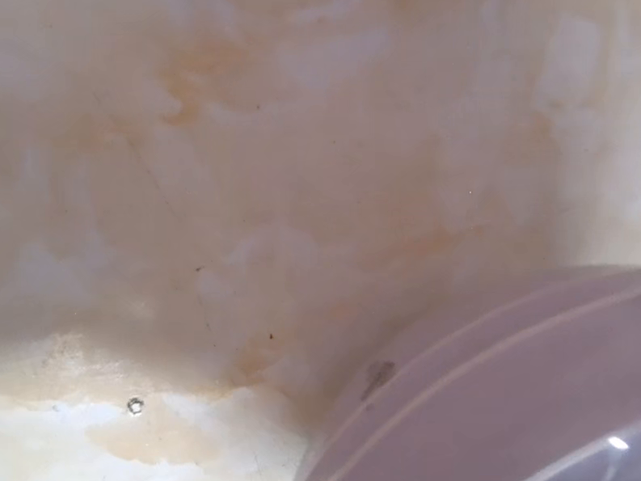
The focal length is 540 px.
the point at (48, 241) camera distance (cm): 9.3
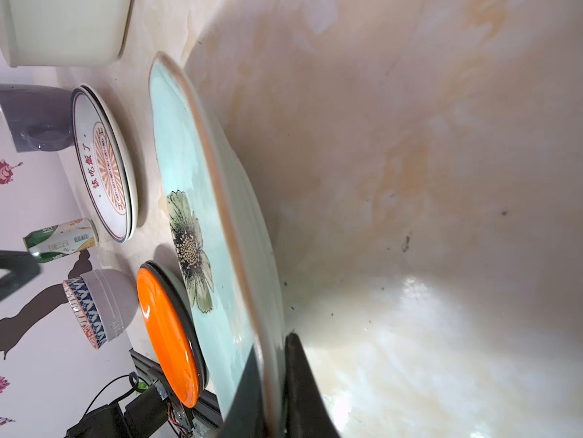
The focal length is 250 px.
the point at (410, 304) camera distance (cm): 10.8
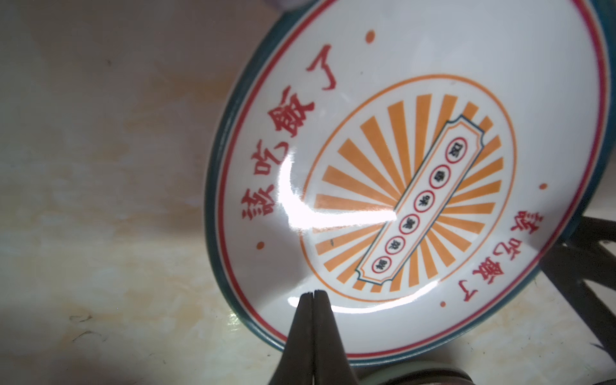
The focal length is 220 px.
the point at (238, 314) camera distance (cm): 9.1
